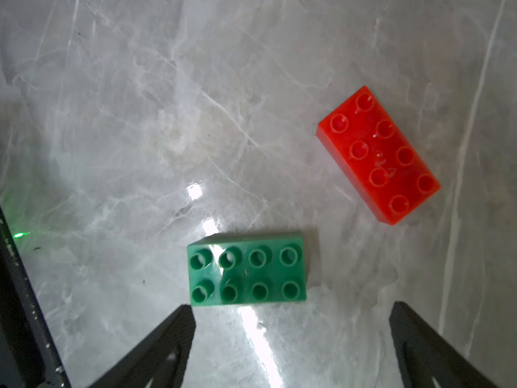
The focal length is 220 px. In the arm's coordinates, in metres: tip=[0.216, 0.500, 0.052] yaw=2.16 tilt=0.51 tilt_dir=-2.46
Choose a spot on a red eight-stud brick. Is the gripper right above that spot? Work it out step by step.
Red eight-stud brick: pixel (379, 154)
Where the gripper would land: (289, 299)
Error right in the image: about 0.047 m
Error up in the image: about 0.070 m
Image right, in the arm's axes = (cos(yaw), sin(yaw)) = (cos(2.16), sin(2.16)) = (-0.556, 0.831)
Image up, in the arm's axes = (-sin(yaw), cos(yaw)) = (-0.831, -0.556)
Move = error right * image right + error up * image up = 0.047 * (-0.556, 0.831) + 0.070 * (-0.831, -0.556) = (-0.084, 0.000) m
New position = tip + move = (0.216, 0.500) + (-0.084, 0.000) = (0.132, 0.500) m
Length of the move = sqrt((-0.084)^2 + 0.000^2) = 0.084 m
Lined up (within 0.02 m)? 0.084 >= 0.02, so no
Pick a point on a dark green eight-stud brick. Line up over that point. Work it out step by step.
Dark green eight-stud brick: pixel (246, 270)
Where the gripper would land: (289, 299)
Error right in the image: about -0.023 m
Error up in the image: about 0.013 m
Image right, in the arm's axes = (cos(yaw), sin(yaw)) = (cos(2.16), sin(2.16)) = (-0.556, 0.831)
Image up, in the arm's axes = (-sin(yaw), cos(yaw)) = (-0.831, -0.556)
Move = error right * image right + error up * image up = -0.023 * (-0.556, 0.831) + 0.013 * (-0.831, -0.556) = (0.002, -0.026) m
New position = tip + move = (0.216, 0.500) + (0.002, -0.026) = (0.218, 0.474) m
Length of the move = sqrt(0.002^2 + (-0.026)^2) = 0.026 m
Already lined up (within 0.02 m)? 0.026 >= 0.02, so no
